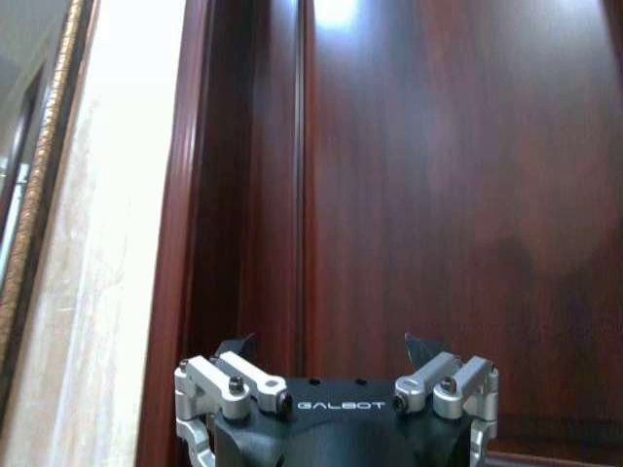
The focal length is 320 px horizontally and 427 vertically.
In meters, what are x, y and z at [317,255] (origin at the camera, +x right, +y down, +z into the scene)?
(0.003, 0.019, 0.465)

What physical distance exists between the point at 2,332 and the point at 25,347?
0.049 meters

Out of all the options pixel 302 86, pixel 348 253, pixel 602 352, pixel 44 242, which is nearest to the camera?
pixel 602 352

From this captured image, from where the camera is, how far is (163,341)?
452 millimetres

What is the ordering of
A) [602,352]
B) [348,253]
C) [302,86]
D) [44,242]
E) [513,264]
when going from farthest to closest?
[44,242], [302,86], [348,253], [513,264], [602,352]

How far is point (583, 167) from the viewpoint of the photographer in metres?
0.290

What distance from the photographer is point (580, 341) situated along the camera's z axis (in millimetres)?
269

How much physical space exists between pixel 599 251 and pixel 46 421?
0.921m

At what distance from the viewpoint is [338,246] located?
1.464ft

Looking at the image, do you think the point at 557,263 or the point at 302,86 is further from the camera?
the point at 302,86

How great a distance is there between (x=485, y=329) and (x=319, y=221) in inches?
9.62

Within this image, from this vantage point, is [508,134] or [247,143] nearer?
[508,134]

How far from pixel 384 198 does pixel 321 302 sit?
13.7 cm

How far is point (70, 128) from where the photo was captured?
0.742m

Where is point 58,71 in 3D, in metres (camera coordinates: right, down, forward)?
(-0.604, -0.293, 0.742)

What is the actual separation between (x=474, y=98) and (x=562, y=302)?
18.9 cm

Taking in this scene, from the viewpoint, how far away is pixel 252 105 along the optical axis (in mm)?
628

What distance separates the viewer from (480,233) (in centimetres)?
33.5

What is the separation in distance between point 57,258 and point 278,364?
0.568 m

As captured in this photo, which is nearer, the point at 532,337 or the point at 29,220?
the point at 532,337

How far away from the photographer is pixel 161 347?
45.2 centimetres

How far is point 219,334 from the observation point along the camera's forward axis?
49.9 centimetres

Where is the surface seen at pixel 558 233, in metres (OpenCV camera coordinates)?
(0.224, -0.003, 0.292)
